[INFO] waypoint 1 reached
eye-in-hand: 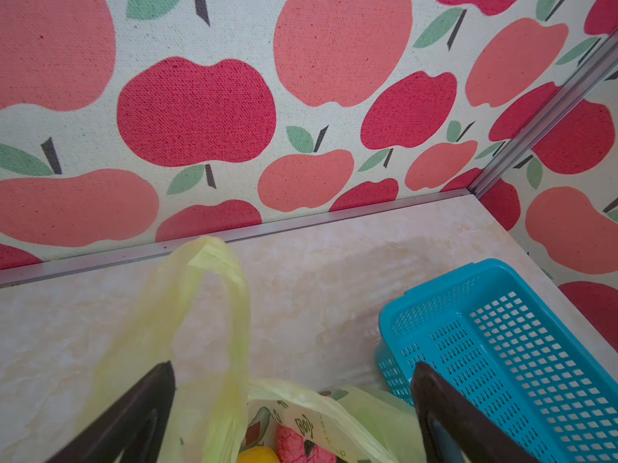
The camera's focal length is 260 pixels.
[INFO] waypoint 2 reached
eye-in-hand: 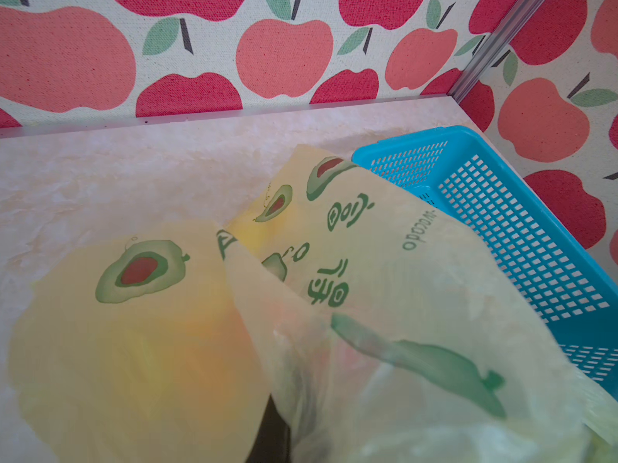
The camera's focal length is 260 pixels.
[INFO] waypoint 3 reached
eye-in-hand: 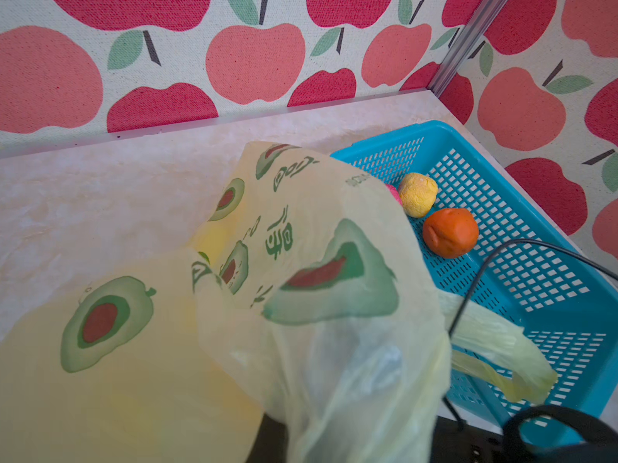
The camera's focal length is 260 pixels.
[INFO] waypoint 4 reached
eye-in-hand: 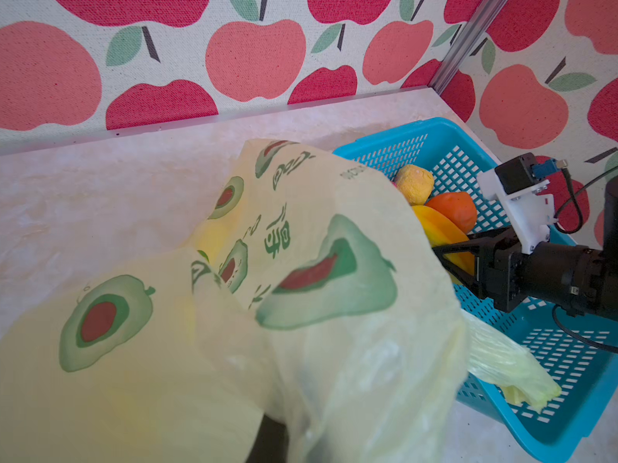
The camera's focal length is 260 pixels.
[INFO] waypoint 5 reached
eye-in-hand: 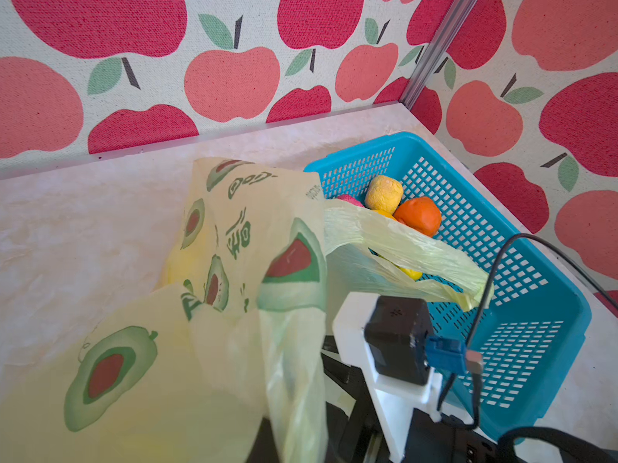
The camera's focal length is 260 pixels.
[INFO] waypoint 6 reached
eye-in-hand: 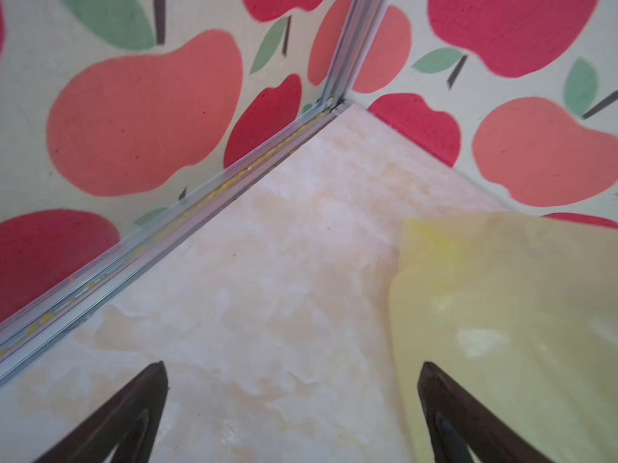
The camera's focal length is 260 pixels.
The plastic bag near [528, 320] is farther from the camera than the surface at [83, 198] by 131 millimetres.
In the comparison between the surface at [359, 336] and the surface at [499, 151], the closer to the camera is the surface at [359, 336].
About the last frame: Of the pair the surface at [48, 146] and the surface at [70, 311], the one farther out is the surface at [70, 311].
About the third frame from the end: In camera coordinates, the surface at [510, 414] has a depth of 246 millimetres.
